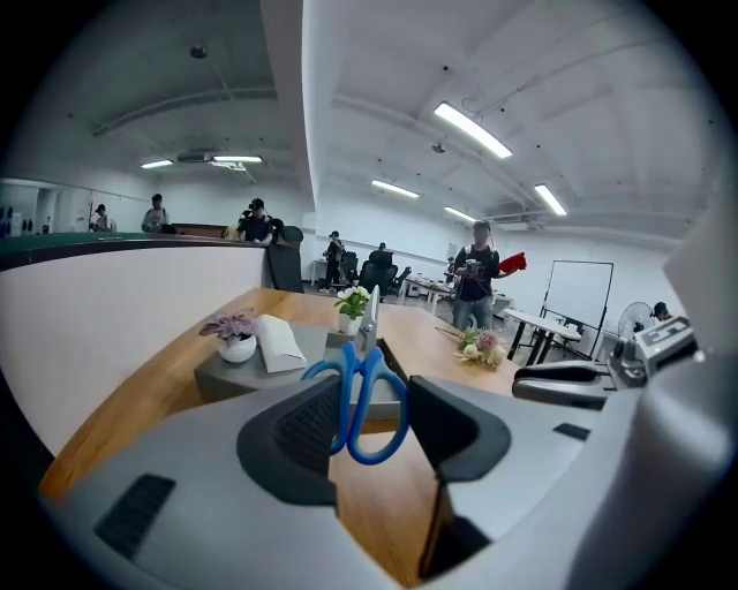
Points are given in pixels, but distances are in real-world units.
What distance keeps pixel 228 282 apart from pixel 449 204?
6102 millimetres

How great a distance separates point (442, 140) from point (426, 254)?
138.35 inches

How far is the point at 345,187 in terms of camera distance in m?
4.59

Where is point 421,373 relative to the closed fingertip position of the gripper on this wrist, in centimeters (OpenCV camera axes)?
(11.1, 13.7, 28.4)

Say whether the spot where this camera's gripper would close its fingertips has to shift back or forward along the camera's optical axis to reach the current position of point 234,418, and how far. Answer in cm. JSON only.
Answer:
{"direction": "back", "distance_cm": 6.7}

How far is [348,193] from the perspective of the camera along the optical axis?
4.65 metres

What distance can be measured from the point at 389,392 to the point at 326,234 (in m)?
5.03

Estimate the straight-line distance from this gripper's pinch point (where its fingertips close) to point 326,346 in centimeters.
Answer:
34.0

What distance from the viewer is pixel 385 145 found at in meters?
2.97

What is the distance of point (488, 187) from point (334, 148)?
3.84m

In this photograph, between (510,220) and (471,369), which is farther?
(510,220)

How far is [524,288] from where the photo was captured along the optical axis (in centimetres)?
390.0

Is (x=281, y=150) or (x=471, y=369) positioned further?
(x=281, y=150)

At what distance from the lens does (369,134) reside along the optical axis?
266.2cm

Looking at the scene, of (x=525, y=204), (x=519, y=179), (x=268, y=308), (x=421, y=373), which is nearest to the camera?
(x=421, y=373)

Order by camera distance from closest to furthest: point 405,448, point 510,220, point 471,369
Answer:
point 405,448, point 471,369, point 510,220

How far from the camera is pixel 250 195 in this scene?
3847mm

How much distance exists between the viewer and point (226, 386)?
7.10 inches

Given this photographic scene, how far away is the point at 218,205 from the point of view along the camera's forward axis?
356.2cm

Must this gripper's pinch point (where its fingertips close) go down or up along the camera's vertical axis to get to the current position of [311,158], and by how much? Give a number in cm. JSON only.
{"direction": "up", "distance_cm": 200.4}

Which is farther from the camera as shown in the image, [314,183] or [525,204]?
[525,204]

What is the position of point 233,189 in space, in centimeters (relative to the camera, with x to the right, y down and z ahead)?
(-381.6, -292.5, 362.1)

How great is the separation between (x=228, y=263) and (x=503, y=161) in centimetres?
440.7

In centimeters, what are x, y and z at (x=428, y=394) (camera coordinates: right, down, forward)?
(2.7, 4.8, 7.5)

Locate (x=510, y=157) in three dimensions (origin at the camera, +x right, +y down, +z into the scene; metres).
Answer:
(2.583, -2.594, 2.231)

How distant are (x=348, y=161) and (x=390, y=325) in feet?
15.17

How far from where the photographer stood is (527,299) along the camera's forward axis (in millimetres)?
3778
